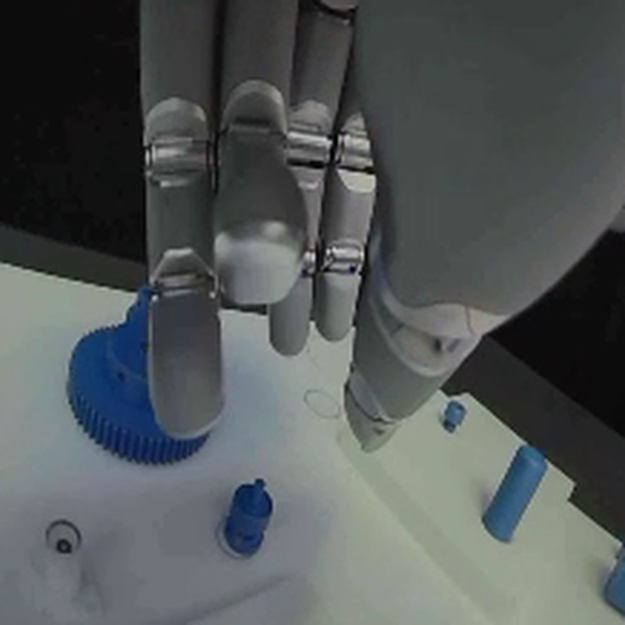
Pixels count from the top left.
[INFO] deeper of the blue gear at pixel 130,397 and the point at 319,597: The blue gear at pixel 130,397
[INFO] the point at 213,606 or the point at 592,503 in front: The point at 213,606
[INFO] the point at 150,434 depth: 0.143 meters
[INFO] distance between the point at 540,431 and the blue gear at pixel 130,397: 0.375 meters
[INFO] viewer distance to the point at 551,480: 0.237 meters
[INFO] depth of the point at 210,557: 0.126 meters
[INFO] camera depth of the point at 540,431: 0.355 meters
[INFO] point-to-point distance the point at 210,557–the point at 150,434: 0.041 meters
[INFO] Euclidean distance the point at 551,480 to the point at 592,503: 0.069 meters
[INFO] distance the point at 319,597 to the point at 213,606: 0.036 meters
